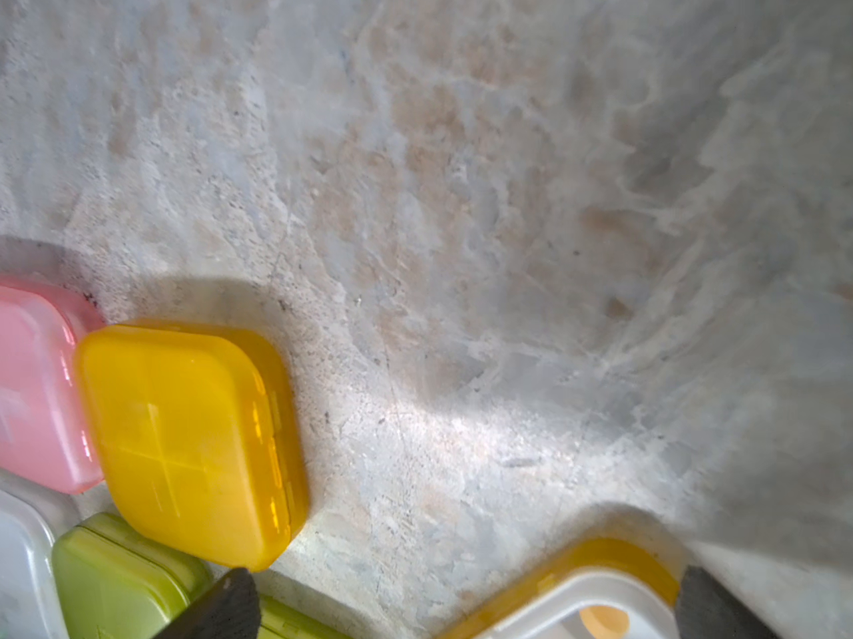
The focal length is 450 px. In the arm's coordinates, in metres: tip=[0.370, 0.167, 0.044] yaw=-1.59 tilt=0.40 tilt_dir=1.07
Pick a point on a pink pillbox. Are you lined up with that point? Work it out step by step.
Pink pillbox: pixel (5, 326)
Going straight down, the gripper lands at: (500, 499)
Gap right in the picture ≈ -0.170 m
Gap up in the picture ≈ 0.033 m
Picture right, in the arm's axes = (cos(yaw), sin(yaw)) = (cos(-1.59), sin(-1.59)) = (-0.019, -1.000)
Picture up, in the arm's axes = (-sin(yaw), cos(yaw)) = (1.000, -0.019)
Move = gap right * picture right + gap up * picture up = -0.170 * (-0.019, -1.000) + 0.033 * (1.000, -0.019) = (0.036, 0.169) m
Goal = tip + move = (0.370, 0.167) + (0.036, 0.169) = (0.406, 0.336) m
Length of the move = sqrt(0.036^2 + 0.169^2) = 0.173 m
Lined up (within 0.02 m)? 0.173 >= 0.02, so no
